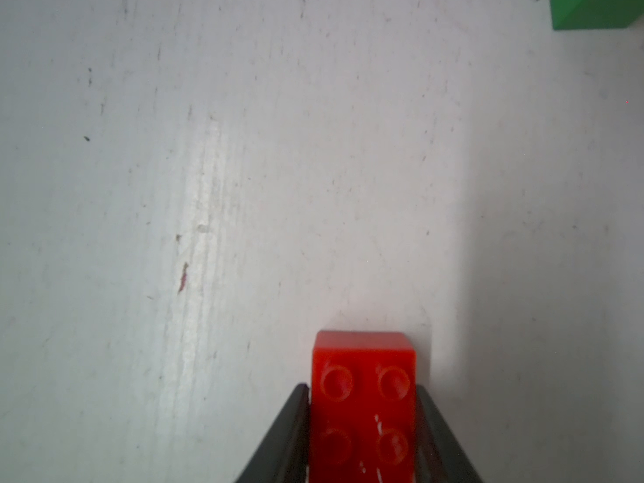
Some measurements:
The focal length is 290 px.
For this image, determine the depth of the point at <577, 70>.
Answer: 108 millimetres
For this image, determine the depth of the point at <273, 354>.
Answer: 111 millimetres
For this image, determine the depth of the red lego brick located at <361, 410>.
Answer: 86 millimetres
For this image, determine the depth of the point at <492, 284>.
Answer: 107 millimetres
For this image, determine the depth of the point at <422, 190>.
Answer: 109 millimetres
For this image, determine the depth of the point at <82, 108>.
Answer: 118 millimetres
